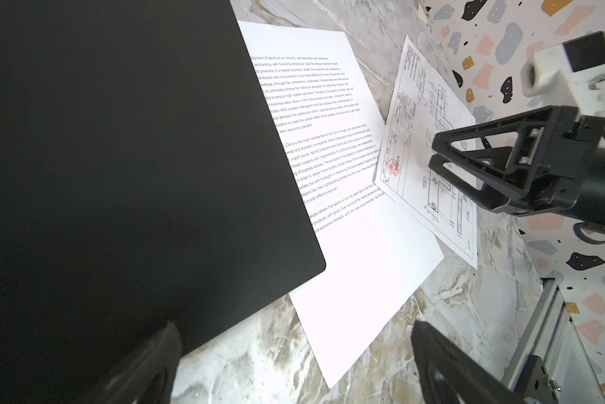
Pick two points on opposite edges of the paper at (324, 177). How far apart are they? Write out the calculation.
Real size ≈ 29.4 cm
Edges: (261, 24), (385, 323)
Size in the image = √((385 − 261)² + (323 − 24)²) = 324 px
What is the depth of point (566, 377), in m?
0.372
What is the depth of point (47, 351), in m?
0.109
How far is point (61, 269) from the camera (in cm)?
11.7
